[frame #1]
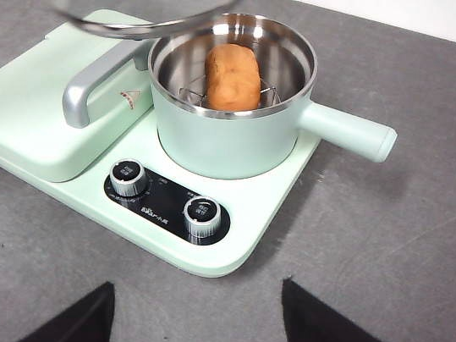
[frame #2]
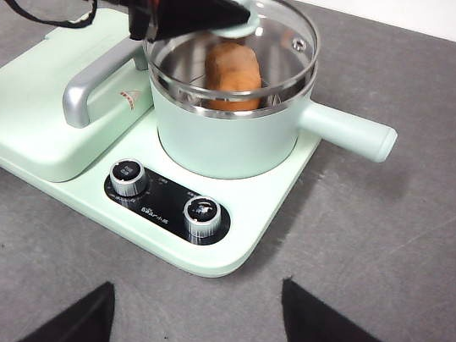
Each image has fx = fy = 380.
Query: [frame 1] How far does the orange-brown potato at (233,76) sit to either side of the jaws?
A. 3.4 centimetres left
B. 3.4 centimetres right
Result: B
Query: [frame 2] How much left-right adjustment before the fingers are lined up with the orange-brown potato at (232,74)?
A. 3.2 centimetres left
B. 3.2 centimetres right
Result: B
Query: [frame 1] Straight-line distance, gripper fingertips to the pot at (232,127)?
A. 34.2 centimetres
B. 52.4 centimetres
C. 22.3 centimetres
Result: C
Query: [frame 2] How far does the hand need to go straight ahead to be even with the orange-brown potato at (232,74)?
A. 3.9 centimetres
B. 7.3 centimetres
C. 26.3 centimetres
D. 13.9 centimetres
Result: C
